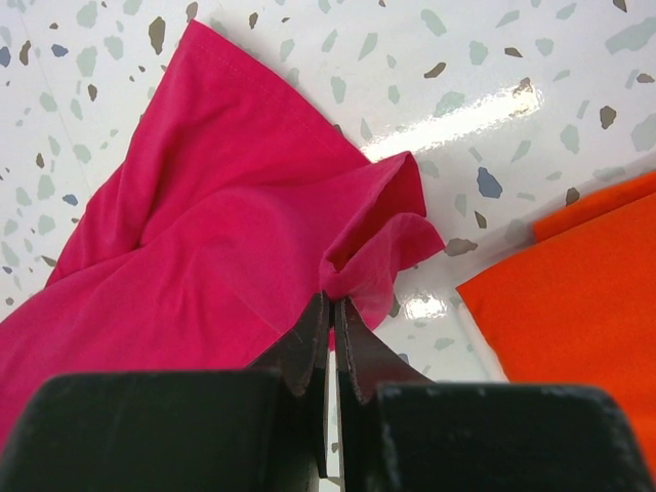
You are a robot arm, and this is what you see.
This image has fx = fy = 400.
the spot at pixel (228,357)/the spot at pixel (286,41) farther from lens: The spot at pixel (228,357).
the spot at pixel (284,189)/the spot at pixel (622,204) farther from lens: The spot at pixel (284,189).
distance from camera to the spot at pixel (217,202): 29 centimeters.
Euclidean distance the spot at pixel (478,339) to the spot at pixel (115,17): 35 centimeters.
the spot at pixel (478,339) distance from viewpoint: 27 centimeters.
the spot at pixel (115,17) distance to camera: 30 centimeters.
